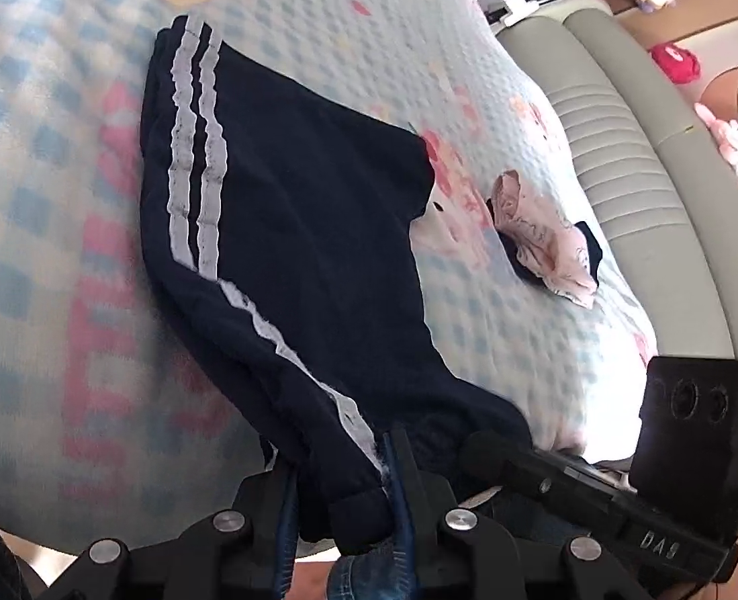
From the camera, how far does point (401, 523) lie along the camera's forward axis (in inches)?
3.29

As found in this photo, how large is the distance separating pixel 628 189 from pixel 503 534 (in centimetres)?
105.0

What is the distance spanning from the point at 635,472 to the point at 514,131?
2.216 ft

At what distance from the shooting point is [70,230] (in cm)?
11.1

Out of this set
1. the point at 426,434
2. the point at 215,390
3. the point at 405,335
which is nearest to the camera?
the point at 215,390

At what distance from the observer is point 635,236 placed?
0.821 metres

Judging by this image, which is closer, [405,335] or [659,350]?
[405,335]

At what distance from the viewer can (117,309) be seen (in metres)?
0.120

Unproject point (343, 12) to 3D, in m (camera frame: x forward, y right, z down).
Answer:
(0.400, -0.023, -0.338)

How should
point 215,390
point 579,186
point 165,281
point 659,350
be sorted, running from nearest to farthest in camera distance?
point 165,281
point 215,390
point 659,350
point 579,186

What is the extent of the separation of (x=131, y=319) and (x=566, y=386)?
1.423 ft

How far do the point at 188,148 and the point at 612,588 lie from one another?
7.74 inches

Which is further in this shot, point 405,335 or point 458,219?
point 458,219

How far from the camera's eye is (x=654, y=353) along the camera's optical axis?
26.04 inches

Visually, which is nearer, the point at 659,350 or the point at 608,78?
the point at 659,350

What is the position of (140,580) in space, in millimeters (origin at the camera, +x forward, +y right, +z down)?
(56, -43, 52)

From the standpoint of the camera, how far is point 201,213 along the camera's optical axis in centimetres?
15.1

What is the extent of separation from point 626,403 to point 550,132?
24.18 inches

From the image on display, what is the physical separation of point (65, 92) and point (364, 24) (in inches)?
16.45

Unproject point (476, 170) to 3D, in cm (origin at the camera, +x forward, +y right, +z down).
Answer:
(50.9, 14.0, -16.9)

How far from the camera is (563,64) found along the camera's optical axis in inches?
41.82

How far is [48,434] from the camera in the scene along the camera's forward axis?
9.1 cm

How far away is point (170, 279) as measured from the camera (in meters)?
0.124
